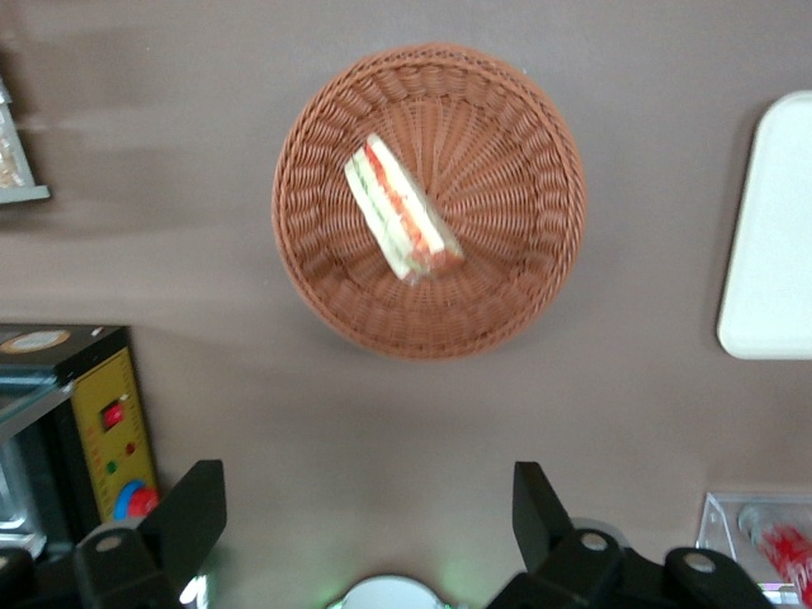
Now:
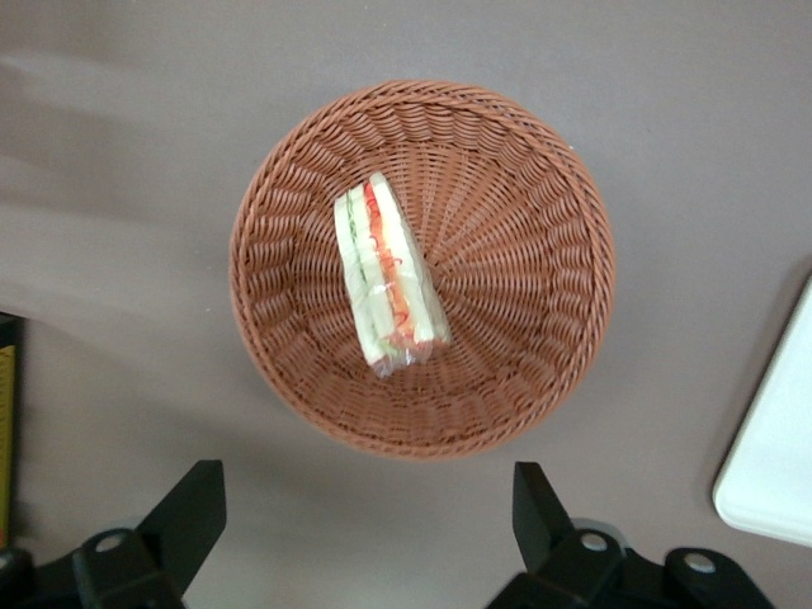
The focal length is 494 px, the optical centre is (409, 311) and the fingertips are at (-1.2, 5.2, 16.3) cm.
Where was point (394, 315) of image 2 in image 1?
[411, 238]
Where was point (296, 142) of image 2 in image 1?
[303, 126]
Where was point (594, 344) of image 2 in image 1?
[579, 228]
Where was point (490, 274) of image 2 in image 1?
[483, 194]
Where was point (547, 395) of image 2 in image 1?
[551, 279]
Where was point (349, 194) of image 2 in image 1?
[354, 157]
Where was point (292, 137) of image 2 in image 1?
[299, 123]
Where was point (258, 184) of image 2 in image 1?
[282, 167]
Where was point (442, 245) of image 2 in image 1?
[437, 180]
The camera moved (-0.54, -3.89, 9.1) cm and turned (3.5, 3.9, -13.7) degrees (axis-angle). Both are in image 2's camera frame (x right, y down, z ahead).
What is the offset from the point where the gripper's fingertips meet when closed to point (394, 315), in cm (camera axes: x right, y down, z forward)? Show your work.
In image 1: (411, 238)
Lens distortion: small
With the camera's turn undone = (411, 238) rotated by (-3.5, -3.9, 13.7) degrees = (391, 267)
Disparity in y = 267 - 315 = -48 px
Pixels from centre = 267 - 311 = -44 px
Depth = (focal length * move down - pixels from centre * move ahead) / disparity = (494 * (-3.89) - (-44) * 9.1) / (-48) = (-1921.66 - (-400.4)) / (-48) = -1521.26 / (-48) = 31.7 cm
Right of the camera = (x - centre x) * depth / focal length = (394 - 409) * 31.7 / 494 = -1.0 cm
Down from the camera = (y - centre y) * depth / focal length = (315 - 311) * 31.7 / 494 = 0.3 cm
Offset = (right, down, depth) - fingertips = (-1.0, 0.3, 31.7) - (-1.2, 5.2, 16.3) = (0.2, -4.9, 15.4) cm
Between the fingers? no
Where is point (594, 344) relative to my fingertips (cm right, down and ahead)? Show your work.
In image 1: (579, 228)
Lens distortion: small
With the camera's turn undone = (579, 228) rotated by (-3.5, -3.9, 13.7) degrees = (552, 297)
Disparity in y = 297 - 344 = -47 px
Pixels from centre = 297 - 311 = -14 px
Depth = (focal length * move down - pixels from centre * move ahead) / disparity = (494 * (-3.89) - (-14) * 9.1) / (-47) = (-1921.66 - (-127.4)) / (-47) = -1794.26 / (-47) = 38.2 cm
Right of the camera = (x - centre x) * depth / focal length = (594 - 409) * 38.2 / 494 = 14.3 cm
Down from the camera = (y - centre y) * depth / focal length = (344 - 311) * 38.2 / 494 = 2.6 cm
Offset = (right, down, depth) - fingertips = (14.3, 2.6, 38.2) - (-1.2, 5.2, 16.3) = (15.5, -2.6, 21.9) cm
Between the fingers? no
